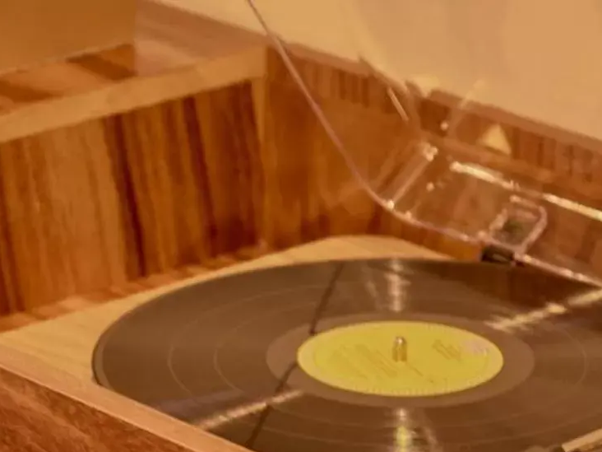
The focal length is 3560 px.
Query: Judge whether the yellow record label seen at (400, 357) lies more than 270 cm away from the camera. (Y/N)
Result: N
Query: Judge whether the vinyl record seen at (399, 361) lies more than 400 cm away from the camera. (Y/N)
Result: N
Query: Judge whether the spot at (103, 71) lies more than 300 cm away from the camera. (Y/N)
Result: N
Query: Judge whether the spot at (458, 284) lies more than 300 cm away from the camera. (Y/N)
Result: N
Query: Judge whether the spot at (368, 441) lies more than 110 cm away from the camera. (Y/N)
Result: Y
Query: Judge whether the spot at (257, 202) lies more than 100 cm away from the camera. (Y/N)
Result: Y
